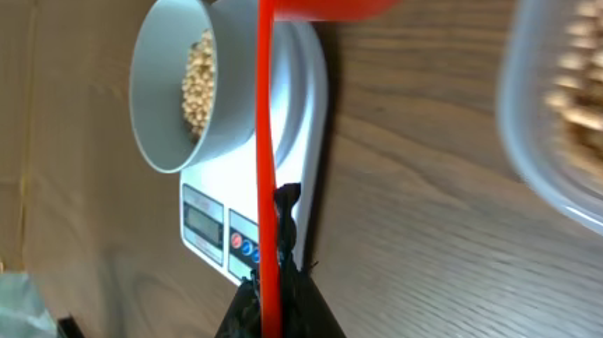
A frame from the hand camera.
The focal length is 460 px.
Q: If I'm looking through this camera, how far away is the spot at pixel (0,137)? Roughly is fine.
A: around 90 centimetres
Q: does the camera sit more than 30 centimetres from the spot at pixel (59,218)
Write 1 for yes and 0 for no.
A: 1
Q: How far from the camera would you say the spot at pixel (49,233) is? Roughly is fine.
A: around 81 centimetres
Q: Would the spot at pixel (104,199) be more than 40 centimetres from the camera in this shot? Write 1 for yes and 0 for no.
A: 1
